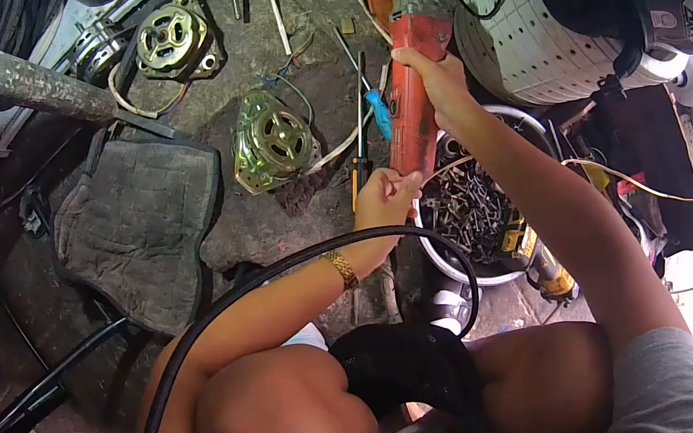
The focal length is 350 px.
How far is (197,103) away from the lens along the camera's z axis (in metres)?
0.577

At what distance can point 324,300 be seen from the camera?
0.363 m

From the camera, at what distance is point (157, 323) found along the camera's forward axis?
543mm

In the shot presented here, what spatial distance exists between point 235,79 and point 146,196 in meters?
0.263

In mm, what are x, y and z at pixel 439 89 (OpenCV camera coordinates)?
(102, -139, 361)

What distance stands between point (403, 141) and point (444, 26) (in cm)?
15.2

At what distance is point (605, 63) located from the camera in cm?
29.9

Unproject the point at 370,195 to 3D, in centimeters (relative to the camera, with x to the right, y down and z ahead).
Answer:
(2.8, -2.5, 41.6)

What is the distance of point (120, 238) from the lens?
52.9 cm

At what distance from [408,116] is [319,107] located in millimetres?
233

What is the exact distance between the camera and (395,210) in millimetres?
405

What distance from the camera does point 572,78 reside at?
1.230ft

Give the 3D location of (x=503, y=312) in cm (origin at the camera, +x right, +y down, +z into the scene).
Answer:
(32.8, 20.4, 66.8)

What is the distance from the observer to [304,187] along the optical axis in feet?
1.975

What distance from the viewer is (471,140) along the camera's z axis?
0.360 m

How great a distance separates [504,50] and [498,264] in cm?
33.6
